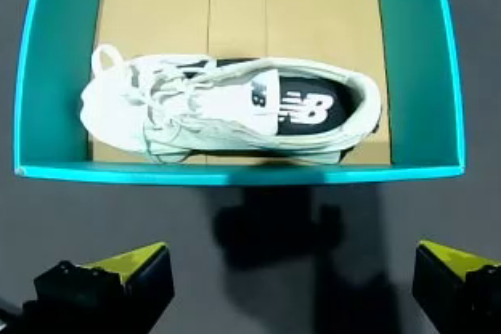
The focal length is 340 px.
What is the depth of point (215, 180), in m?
0.226
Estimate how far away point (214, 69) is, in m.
0.290
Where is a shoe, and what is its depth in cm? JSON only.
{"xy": [159, 106], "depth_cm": 26.5}
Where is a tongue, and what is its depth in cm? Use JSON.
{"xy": [248, 103], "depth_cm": 27.0}
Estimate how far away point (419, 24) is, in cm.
30.9
